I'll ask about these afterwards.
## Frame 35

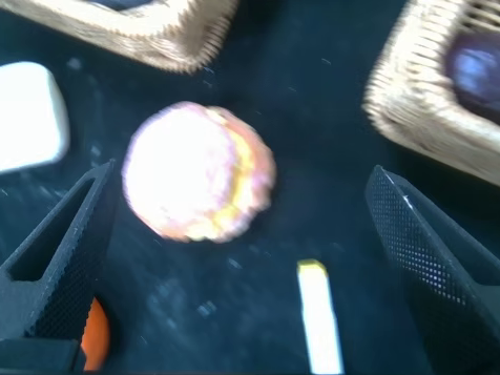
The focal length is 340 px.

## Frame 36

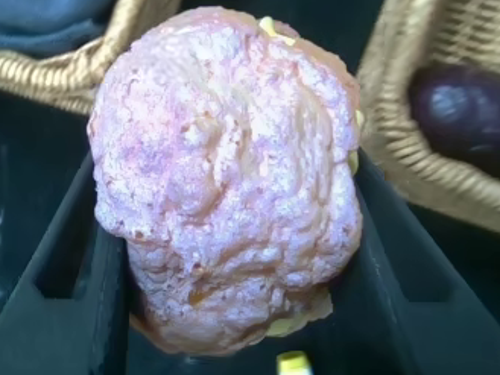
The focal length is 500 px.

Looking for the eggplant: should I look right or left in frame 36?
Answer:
right
